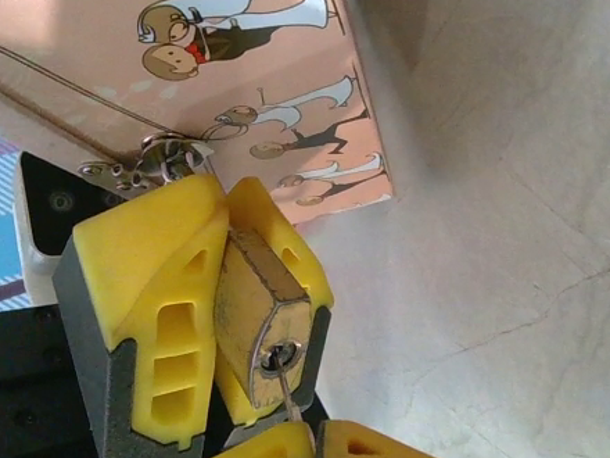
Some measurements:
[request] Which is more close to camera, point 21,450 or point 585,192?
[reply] point 21,450
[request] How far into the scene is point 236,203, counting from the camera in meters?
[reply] 0.123
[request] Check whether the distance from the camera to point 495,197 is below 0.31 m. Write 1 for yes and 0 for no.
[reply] 1
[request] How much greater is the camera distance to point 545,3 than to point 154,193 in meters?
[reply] 0.045
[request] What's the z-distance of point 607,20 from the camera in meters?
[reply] 0.149
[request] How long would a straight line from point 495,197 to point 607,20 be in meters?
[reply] 0.075
